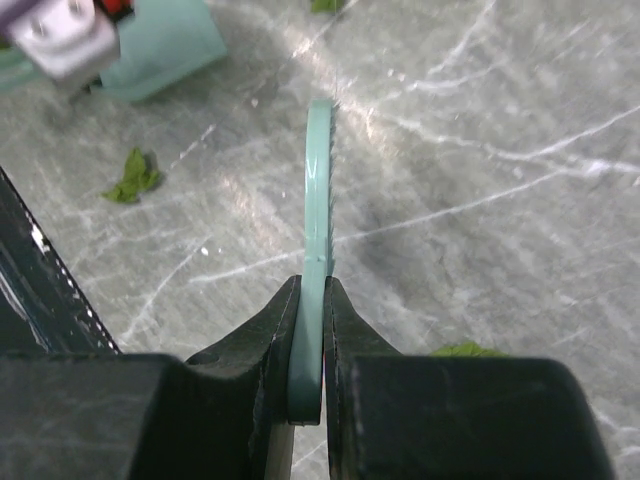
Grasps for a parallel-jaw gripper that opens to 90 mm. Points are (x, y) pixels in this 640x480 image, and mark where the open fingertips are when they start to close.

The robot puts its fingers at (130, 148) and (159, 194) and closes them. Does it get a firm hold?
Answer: Yes

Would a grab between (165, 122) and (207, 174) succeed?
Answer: No

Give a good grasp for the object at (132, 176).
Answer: [[123, 161], [155, 199]]

